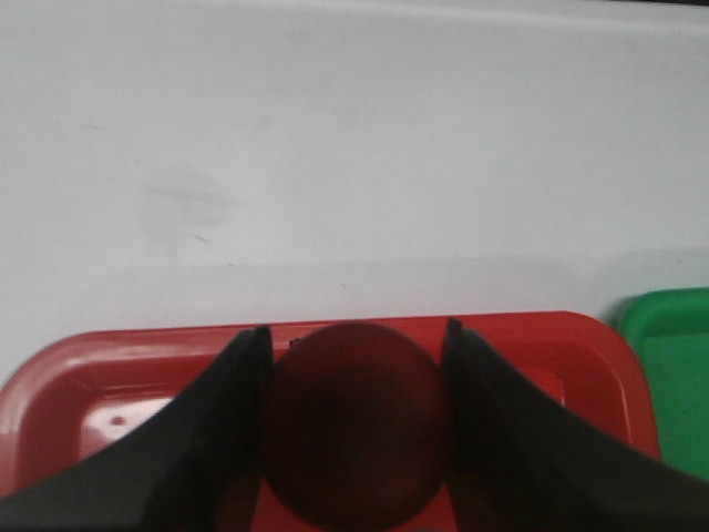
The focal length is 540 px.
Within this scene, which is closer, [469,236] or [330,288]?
[330,288]

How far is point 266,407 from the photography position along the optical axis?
0.104 m

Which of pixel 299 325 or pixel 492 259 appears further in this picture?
pixel 492 259

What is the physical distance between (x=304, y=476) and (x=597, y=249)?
24.1 cm

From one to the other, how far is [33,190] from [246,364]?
0.201 meters

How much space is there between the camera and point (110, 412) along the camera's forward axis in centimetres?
22.7

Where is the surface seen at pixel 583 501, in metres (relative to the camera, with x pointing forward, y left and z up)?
(0.062, -0.026, -0.029)

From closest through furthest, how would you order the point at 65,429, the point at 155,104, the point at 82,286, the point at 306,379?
1. the point at 306,379
2. the point at 65,429
3. the point at 82,286
4. the point at 155,104

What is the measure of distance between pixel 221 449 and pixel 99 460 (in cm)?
1.9

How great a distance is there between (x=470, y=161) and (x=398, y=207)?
5.0 centimetres

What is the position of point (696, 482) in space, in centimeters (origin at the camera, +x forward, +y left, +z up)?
(6.5, -4.0, -2.9)

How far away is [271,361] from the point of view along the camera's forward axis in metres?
0.126

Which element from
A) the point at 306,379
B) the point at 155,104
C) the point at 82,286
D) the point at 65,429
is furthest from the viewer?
the point at 155,104

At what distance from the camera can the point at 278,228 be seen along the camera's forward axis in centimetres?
26.4

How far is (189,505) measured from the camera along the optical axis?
7.2 cm

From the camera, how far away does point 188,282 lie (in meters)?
0.249

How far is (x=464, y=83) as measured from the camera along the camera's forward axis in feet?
1.004

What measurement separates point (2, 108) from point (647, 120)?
343 millimetres

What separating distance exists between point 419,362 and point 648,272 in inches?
9.28

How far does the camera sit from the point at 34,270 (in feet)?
0.792

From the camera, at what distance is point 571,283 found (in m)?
0.283

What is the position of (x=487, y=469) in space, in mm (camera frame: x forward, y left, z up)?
(89, -22, -37)

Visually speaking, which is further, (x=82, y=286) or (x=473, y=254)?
(x=473, y=254)
